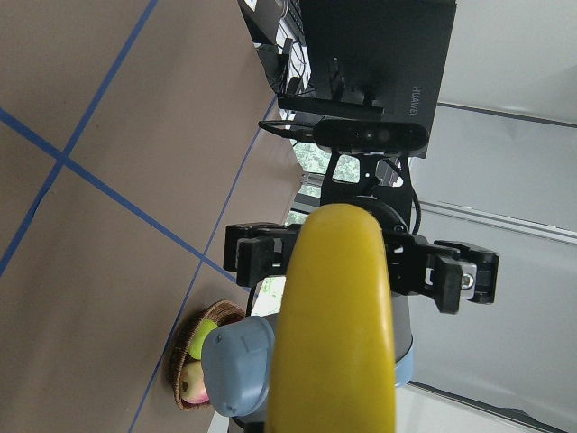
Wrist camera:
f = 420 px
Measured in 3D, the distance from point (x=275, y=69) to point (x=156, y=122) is 0.56 m.
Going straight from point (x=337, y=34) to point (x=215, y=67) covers 0.35 m.
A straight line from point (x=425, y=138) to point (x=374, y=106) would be 0.75 m long.
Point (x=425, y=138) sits 0.30 m from the camera.
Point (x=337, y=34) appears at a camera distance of 0.92 m.
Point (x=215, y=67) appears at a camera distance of 0.70 m.
